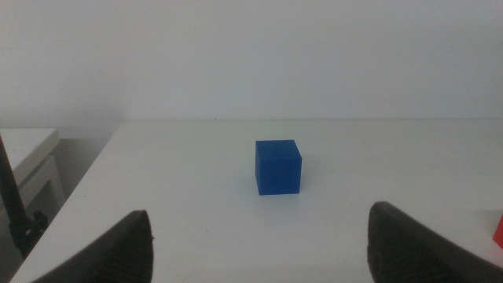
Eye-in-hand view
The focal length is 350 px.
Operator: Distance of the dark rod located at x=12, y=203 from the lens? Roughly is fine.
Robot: It's about 46 cm away.
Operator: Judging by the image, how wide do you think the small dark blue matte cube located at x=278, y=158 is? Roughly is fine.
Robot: 5 cm
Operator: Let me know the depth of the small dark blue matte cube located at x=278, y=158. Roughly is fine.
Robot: Approximately 41 cm.
